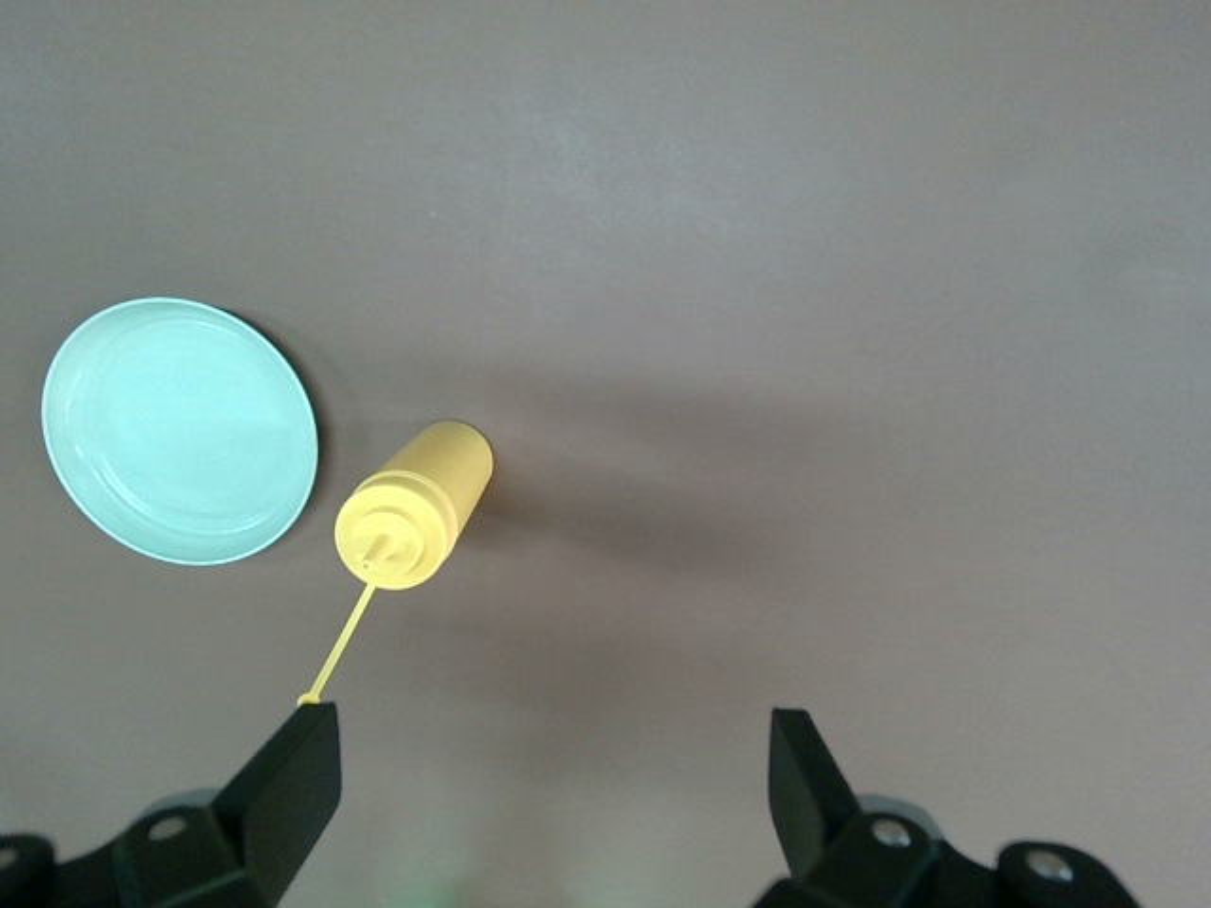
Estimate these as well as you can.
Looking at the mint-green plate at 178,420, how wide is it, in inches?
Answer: approx. 7.9 inches
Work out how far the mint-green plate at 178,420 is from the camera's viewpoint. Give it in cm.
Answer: approx. 54.6 centimetres
